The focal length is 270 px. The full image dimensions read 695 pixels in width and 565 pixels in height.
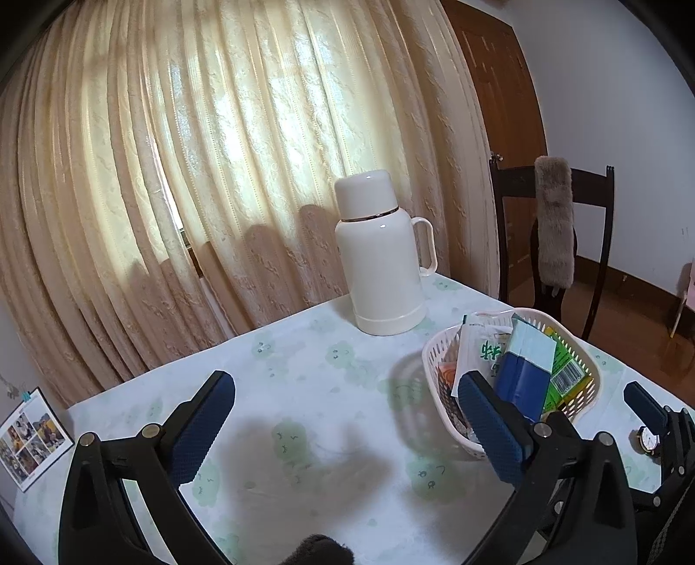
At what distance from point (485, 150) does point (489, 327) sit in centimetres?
112.5

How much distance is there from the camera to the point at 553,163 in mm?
485

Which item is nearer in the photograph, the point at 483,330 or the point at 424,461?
the point at 424,461

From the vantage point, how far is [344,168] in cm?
84.7

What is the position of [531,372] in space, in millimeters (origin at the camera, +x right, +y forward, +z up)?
(160, 183, -66)

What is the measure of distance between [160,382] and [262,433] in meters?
0.269

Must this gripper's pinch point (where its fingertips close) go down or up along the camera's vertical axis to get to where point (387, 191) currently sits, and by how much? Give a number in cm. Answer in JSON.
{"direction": "up", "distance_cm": 17.8}

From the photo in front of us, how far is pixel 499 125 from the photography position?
1.169m

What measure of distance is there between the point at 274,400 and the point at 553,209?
0.771m

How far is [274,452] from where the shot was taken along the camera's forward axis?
26.1cm

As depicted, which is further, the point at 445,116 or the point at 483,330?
the point at 445,116

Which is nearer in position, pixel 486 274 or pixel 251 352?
pixel 251 352

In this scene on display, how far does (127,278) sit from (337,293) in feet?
2.643

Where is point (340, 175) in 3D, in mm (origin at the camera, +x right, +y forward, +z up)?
(-19, 825, 397)

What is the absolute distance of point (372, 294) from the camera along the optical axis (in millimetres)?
395

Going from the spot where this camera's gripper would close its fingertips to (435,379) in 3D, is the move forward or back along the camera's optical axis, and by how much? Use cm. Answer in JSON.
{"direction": "forward", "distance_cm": 10.8}

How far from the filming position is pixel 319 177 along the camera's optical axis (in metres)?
0.860

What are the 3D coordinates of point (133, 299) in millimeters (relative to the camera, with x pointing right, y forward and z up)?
(-749, 721, -16)

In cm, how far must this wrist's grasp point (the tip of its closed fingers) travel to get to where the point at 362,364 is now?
24.7

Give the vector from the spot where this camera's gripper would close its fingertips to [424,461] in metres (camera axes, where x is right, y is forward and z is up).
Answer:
(0.076, 0.084, -0.126)

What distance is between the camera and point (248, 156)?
74.3 centimetres

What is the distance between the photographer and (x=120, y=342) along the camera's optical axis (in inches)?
26.79

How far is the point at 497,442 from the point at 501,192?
2.665 feet

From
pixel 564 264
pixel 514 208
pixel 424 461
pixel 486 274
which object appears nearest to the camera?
pixel 424 461

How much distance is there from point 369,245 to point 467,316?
161mm

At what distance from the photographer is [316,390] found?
0.341 meters

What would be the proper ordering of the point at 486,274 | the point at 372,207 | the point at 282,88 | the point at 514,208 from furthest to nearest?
the point at 514,208, the point at 486,274, the point at 282,88, the point at 372,207
